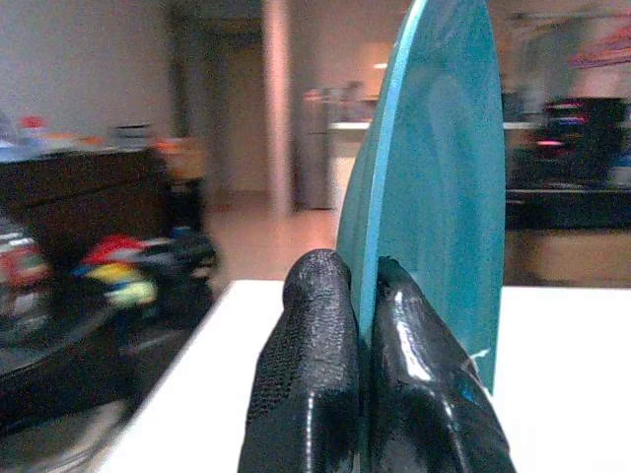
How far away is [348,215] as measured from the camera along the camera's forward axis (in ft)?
0.308

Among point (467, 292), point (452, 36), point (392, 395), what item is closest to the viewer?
point (392, 395)

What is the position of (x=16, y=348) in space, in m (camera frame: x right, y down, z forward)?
(-0.706, 0.262, 0.934)

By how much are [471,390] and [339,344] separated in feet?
0.069

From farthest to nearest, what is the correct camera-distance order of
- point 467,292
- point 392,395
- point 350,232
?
point 467,292
point 350,232
point 392,395

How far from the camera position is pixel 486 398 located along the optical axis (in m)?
0.062

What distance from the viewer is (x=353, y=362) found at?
0.063 m

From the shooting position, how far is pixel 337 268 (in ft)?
0.261

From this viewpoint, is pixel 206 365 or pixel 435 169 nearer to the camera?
pixel 435 169

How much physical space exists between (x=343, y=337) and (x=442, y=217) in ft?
0.467

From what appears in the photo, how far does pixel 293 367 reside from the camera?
0.200 ft

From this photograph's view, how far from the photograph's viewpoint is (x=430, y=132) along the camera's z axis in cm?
17.1

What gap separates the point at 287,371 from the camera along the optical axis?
6.1cm

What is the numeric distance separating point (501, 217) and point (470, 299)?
0.047m

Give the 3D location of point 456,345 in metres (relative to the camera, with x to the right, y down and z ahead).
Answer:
(0.023, 0.018, 0.065)

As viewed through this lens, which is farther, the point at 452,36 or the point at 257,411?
the point at 452,36

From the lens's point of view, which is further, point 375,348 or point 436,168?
point 436,168

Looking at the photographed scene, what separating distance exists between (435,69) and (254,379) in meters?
0.137

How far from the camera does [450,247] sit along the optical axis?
7.99 inches

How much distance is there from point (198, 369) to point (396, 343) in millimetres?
453

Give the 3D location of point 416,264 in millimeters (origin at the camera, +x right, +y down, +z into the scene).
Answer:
(45, 13, 186)

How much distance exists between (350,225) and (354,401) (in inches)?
1.62

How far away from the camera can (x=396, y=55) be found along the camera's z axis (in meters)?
0.086
